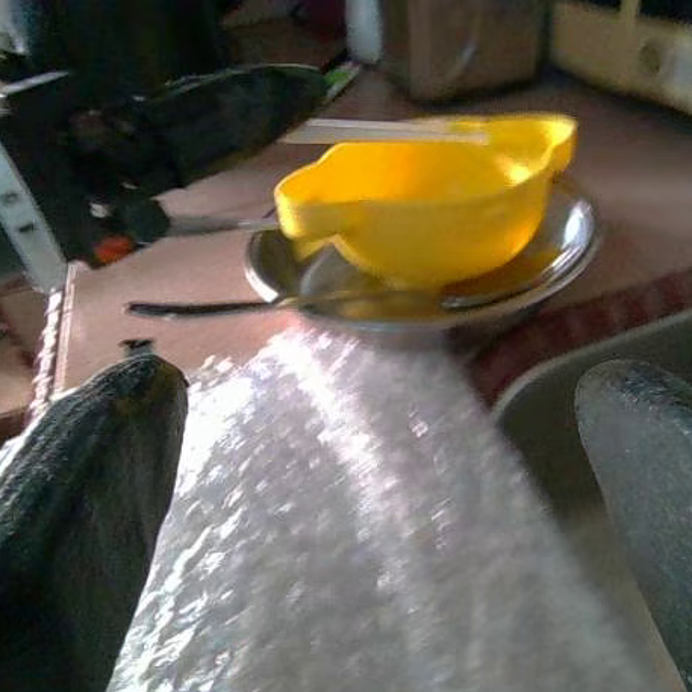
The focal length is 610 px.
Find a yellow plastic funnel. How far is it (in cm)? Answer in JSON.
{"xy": [421, 212], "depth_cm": 23.6}
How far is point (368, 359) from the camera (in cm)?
23.0
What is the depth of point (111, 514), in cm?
6.8
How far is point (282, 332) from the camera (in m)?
0.281
